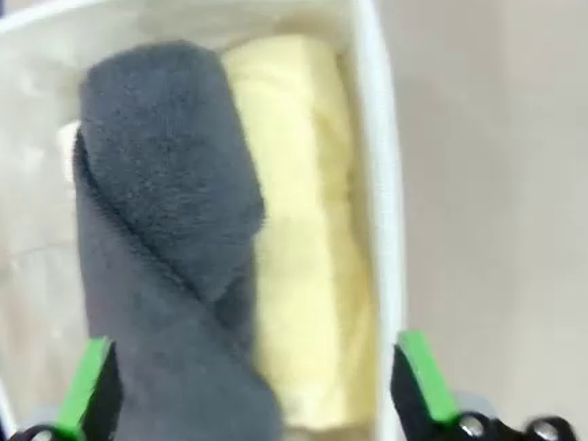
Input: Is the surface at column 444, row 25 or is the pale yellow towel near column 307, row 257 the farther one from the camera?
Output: the surface at column 444, row 25
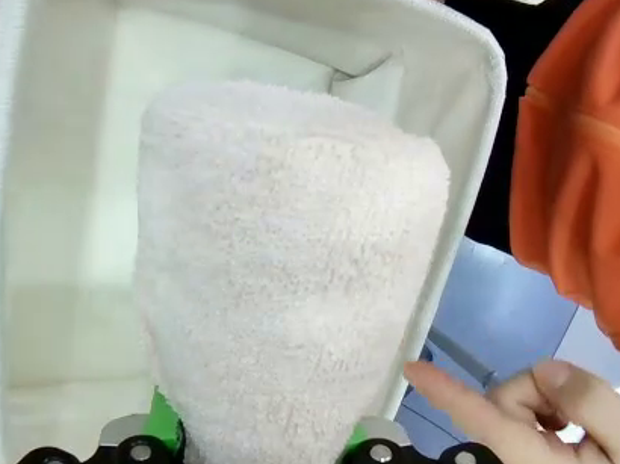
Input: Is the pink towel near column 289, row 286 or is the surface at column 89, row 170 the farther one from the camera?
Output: the surface at column 89, row 170
